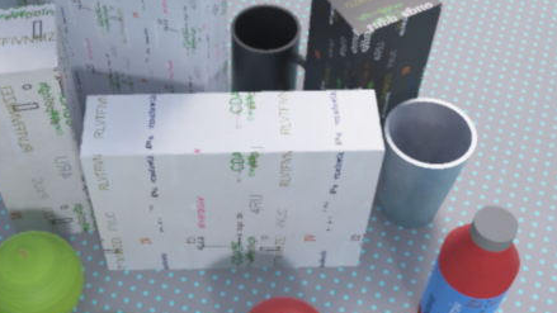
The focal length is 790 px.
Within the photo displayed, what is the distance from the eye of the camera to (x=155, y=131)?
1.879 ft

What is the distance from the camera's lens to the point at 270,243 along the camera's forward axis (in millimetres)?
664

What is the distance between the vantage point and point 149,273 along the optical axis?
2.255 feet

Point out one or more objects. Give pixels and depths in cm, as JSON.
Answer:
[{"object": "mug", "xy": [265, 36], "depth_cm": 80.4}]

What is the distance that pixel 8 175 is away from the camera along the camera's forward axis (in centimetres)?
62.5

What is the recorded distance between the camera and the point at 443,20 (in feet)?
2.952

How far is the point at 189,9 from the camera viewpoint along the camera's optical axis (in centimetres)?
55.0

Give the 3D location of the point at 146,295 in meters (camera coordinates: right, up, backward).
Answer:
(-0.114, -0.120, -0.674)

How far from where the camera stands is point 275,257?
68.3cm

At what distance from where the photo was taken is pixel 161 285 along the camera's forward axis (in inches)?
26.79

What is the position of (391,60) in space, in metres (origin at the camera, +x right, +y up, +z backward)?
(0.091, 0.078, -0.652)
